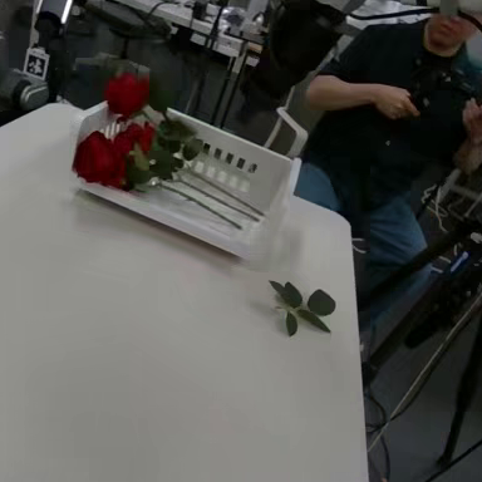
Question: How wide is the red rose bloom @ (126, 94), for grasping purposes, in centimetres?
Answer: Approx. 7.2 cm.

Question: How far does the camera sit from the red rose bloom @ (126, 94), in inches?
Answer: Approx. 32.4 in.

